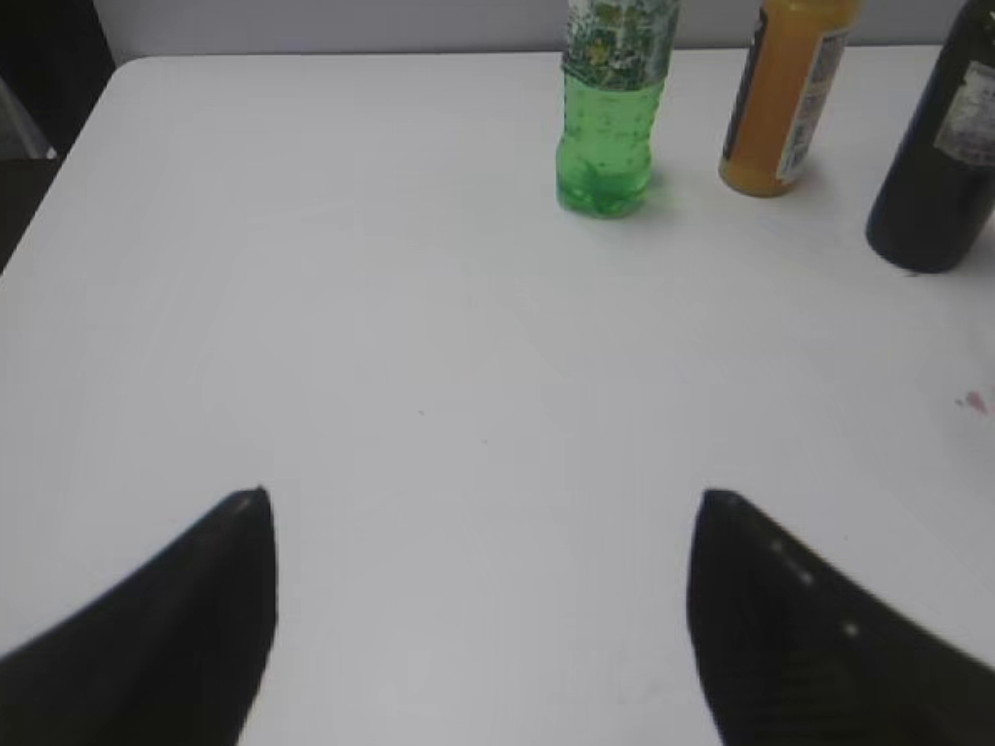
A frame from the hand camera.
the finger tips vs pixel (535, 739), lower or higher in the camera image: higher
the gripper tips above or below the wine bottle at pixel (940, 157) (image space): below
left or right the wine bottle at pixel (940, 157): right
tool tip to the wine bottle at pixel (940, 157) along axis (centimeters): 29
